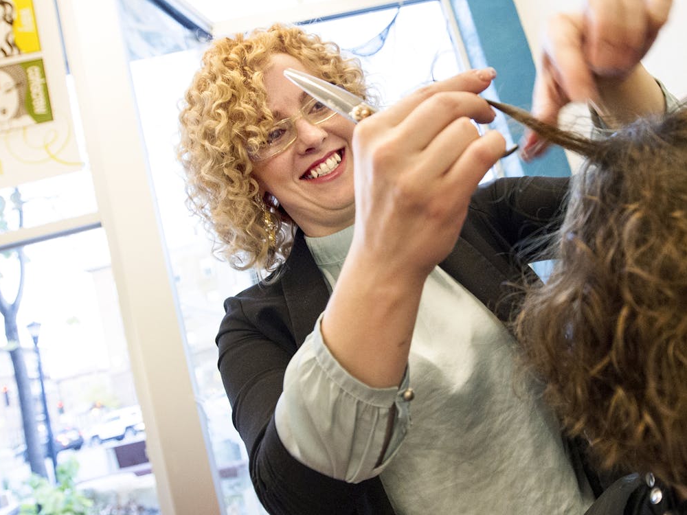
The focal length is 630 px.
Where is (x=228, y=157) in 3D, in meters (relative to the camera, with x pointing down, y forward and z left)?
(-0.15, 0.99, 0.18)

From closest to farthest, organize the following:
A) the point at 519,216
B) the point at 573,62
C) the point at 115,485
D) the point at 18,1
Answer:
the point at 573,62
the point at 519,216
the point at 18,1
the point at 115,485

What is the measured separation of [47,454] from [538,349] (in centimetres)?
213

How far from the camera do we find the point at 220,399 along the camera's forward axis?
2045 millimetres

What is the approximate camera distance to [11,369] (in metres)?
2.20

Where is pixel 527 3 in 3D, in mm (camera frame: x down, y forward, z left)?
(-1008, 2451, -733)

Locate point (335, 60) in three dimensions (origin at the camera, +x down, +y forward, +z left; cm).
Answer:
(-35, 113, 1)

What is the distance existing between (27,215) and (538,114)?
175cm

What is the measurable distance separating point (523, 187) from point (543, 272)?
1.48 meters

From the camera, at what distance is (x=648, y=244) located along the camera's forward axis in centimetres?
49

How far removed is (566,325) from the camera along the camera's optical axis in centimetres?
58

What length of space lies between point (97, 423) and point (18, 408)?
254 mm

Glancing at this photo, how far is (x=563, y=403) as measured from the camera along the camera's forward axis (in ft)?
2.03

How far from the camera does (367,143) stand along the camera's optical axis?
1.68 ft

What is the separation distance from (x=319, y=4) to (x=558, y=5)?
1.03 metres

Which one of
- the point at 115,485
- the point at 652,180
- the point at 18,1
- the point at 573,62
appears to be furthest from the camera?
the point at 115,485

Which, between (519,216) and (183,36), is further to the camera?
(183,36)

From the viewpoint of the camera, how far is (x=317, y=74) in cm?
107

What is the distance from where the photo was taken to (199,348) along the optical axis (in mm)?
2021

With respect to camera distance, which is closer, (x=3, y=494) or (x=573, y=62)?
(x=573, y=62)

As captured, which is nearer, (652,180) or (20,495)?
(652,180)

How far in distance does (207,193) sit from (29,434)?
1603 millimetres

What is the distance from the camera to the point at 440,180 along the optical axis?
0.49m
